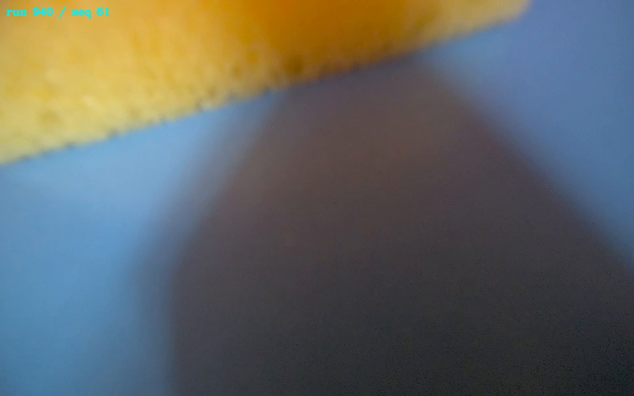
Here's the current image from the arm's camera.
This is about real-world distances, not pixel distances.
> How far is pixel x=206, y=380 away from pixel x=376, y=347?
1 in
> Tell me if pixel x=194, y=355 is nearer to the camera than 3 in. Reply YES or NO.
YES
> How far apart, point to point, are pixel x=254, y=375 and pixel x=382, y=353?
1 in
